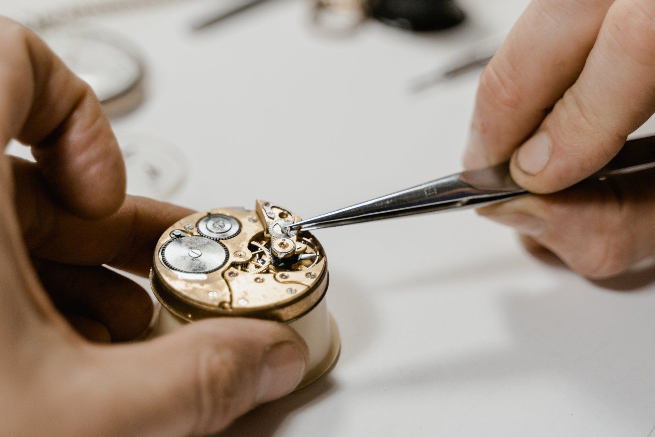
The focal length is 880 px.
Longest visible extent of the toothed gear wheel at (194, 255)? Use centimetres. close to 1.5 centimetres
